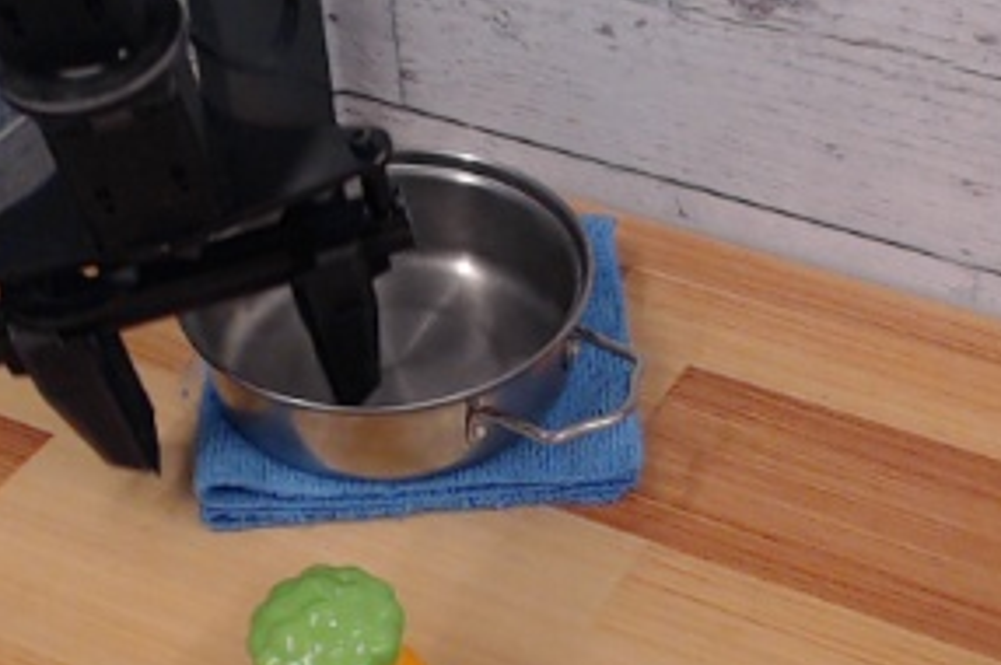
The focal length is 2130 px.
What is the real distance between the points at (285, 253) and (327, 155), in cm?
2.5
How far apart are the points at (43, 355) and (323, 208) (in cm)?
6.9
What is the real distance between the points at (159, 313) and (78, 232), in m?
0.03
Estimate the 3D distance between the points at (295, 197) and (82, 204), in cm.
4.5
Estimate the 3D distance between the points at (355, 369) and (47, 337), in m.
0.07
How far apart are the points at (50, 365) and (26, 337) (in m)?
0.009
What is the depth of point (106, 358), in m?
0.49
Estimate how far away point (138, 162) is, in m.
0.43
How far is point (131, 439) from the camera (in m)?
0.49
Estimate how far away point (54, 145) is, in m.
0.43
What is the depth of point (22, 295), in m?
0.46
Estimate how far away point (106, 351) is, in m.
0.49
